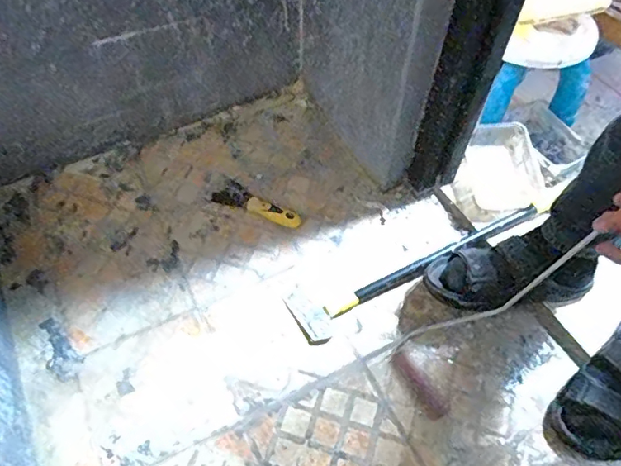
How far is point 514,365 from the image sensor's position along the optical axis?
0.767 metres

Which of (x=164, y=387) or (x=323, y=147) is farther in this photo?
(x=323, y=147)

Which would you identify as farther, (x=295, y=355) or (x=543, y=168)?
(x=543, y=168)

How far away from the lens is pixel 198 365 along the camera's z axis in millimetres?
760

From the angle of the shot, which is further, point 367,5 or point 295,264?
point 295,264

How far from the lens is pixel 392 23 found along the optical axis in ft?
2.359

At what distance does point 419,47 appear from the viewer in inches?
27.90

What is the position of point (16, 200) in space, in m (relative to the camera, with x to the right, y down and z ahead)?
(-0.533, -0.059, 0.889)

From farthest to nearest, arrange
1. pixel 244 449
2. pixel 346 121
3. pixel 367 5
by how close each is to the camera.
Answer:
pixel 346 121
pixel 367 5
pixel 244 449

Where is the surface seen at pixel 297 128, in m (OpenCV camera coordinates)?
(-0.028, -0.227, 1.068)

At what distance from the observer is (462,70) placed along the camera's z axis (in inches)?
29.04

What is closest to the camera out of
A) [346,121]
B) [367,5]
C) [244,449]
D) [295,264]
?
[244,449]

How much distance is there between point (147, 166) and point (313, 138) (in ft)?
1.137

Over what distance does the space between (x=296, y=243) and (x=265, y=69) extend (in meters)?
0.406

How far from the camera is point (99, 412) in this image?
0.714 m

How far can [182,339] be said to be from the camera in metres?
0.784

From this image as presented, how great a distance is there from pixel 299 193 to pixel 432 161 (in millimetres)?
256

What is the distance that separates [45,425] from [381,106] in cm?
71.1

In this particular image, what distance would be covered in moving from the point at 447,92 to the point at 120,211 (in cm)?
61.6

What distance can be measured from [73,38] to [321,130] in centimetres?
49.2

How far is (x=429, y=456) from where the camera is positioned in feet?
2.259

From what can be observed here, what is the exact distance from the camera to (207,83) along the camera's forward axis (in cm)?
99.6

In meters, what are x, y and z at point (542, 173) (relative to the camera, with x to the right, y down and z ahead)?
(0.446, -0.115, 0.942)
